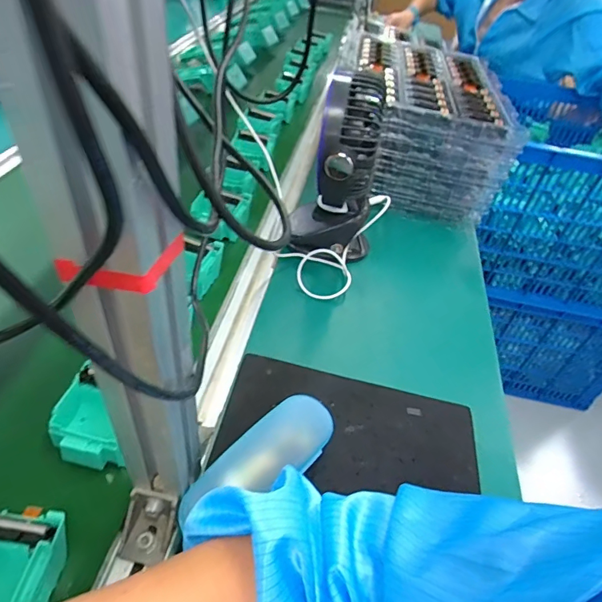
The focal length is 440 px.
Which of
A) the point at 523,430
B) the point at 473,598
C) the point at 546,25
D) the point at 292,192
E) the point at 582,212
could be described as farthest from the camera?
the point at 523,430

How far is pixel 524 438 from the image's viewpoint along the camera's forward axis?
4.502 feet

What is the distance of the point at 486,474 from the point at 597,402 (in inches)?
47.11

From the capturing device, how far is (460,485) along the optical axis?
40.9 centimetres

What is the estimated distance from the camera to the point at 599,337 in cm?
118.3

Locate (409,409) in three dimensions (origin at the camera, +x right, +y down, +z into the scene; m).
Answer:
(0.114, 0.113, 0.459)

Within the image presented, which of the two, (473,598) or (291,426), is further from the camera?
(291,426)

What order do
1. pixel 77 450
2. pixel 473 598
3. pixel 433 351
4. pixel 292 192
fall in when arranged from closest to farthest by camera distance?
pixel 473 598 → pixel 77 450 → pixel 433 351 → pixel 292 192

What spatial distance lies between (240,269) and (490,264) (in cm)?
75.9

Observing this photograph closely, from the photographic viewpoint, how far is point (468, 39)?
4.346 ft

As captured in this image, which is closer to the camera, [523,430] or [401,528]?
[401,528]

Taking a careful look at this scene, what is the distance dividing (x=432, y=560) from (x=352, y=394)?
0.24m

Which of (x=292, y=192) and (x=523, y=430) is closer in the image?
(x=292, y=192)

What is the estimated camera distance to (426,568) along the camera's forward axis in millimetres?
222

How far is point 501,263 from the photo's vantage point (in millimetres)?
1097

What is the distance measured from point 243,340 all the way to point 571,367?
1.16 m

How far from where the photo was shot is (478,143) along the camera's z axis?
647mm

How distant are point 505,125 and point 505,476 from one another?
1.579 ft

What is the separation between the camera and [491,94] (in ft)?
2.39

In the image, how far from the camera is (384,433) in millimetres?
437

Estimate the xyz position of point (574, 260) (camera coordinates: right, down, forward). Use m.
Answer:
(0.654, -0.098, 1.050)

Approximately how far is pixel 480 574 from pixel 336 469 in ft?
0.68

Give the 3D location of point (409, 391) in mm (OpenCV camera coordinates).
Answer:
(118, 99, 478)
